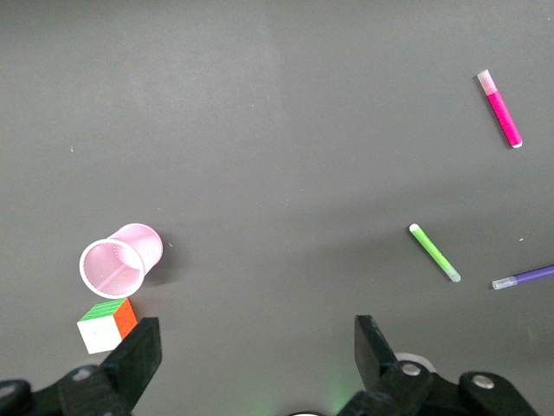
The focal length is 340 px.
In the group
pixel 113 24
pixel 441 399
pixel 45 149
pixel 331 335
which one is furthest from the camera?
pixel 331 335

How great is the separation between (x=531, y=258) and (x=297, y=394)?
1.592ft

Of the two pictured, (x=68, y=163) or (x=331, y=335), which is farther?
(x=331, y=335)

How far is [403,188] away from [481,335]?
12.64 inches

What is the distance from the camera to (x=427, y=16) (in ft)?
1.594

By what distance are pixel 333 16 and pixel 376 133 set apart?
0.180 meters

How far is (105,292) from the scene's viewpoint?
480mm

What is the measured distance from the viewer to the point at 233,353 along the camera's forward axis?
0.609 metres

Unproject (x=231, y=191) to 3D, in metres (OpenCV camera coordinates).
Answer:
(-0.077, -0.033, 0.541)

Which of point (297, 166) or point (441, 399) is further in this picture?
point (297, 166)

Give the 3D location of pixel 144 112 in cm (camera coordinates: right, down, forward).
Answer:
(-20.7, -15.2, 51.0)

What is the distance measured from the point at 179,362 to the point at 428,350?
460 millimetres

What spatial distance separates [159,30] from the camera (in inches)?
19.04

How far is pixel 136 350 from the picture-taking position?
126 mm

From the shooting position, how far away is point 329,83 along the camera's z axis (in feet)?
1.656

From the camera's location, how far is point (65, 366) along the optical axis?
60.7cm

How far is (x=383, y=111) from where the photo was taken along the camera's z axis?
516 mm
